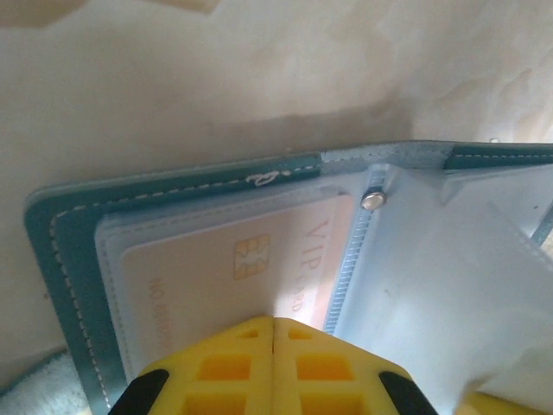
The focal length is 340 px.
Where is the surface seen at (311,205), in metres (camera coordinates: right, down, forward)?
(0.010, -0.001, 0.080)

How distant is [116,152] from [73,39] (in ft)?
0.06

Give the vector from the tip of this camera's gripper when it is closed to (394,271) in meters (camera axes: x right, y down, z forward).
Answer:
(0.036, -0.016, 0.007)

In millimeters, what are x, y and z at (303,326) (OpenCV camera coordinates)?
(8, 29, 84)

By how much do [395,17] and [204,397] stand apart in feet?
0.31

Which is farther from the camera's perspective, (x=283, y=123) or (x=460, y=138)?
(x=460, y=138)

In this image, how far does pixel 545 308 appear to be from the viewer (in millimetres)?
71

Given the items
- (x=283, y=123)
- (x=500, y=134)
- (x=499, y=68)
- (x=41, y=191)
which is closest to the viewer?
(x=41, y=191)

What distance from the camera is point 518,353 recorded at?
3.00 inches

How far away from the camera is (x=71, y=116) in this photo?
0.184 feet

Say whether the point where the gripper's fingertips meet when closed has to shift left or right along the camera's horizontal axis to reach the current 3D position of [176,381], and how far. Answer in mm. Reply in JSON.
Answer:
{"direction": "left", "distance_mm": 18}

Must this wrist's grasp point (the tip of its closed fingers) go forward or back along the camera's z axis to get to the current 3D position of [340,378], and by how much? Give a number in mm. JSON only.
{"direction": "back", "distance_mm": 22}

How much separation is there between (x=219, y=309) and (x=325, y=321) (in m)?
0.04

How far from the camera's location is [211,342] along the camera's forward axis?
2.98 inches

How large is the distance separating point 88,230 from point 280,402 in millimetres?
45

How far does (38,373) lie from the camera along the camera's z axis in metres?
0.07

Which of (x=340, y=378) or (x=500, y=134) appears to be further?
(x=500, y=134)

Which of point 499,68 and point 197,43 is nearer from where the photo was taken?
point 197,43

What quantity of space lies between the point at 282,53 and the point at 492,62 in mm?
86

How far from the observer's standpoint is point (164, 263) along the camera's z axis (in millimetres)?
68

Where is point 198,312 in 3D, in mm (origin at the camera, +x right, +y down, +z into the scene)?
(-16, 23, 77)

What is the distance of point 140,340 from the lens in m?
0.07

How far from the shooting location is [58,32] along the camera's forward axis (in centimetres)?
5.0

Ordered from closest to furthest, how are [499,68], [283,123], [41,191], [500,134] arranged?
[41,191], [283,123], [499,68], [500,134]

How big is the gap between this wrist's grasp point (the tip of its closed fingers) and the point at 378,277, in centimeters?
3.7

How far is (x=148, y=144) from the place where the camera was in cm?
6.5
